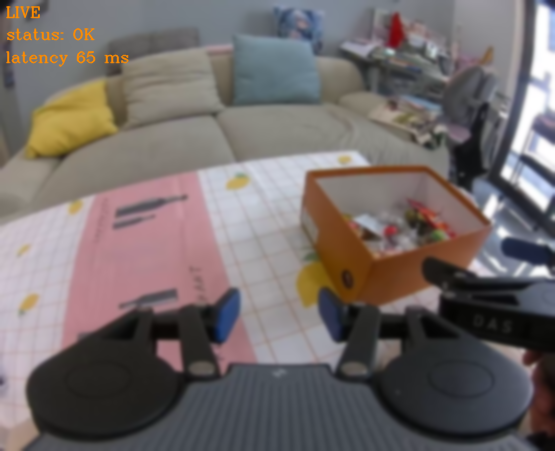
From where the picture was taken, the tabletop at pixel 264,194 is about 22.4 inches away.
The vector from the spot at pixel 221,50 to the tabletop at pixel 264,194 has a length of 42.3 inches.
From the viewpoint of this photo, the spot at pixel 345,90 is 53.9 inches away.
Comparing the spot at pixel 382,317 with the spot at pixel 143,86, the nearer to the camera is the spot at pixel 382,317.
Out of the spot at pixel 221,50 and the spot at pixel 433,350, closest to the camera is the spot at pixel 433,350.
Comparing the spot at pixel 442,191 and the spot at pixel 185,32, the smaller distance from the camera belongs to the spot at pixel 442,191.
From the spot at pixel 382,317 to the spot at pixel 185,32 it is 60.0 inches.
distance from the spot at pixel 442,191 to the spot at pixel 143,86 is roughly 46.2 inches
